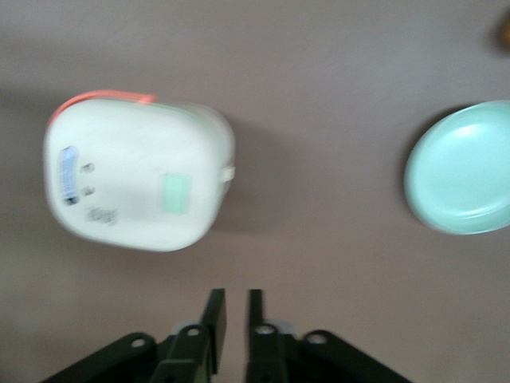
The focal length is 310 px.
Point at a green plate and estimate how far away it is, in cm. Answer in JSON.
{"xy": [457, 169], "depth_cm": 46.6}
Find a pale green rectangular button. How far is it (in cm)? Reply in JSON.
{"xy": [176, 183], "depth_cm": 32.6}
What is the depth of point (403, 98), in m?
0.450
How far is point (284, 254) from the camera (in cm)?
53.9
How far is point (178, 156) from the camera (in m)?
0.318
